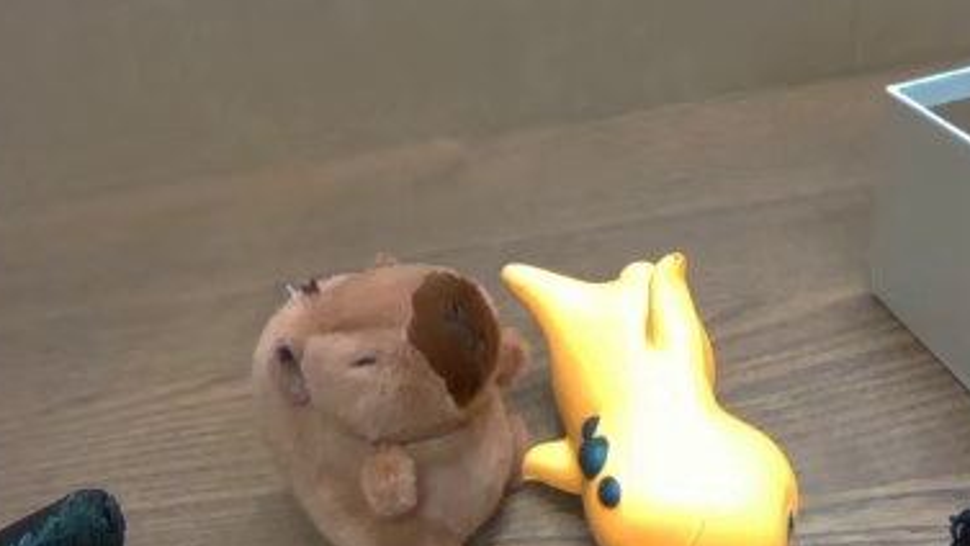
1. right or left: gripper position relative to the brown plush animal in the photo?
right
2. Which way, left or right, should the brown plush animal be dragged across the image to reach the yellow toy?
right
3. Which way in the image, up or down, should the robot move the brown plush animal to put it at the yellow toy?
down
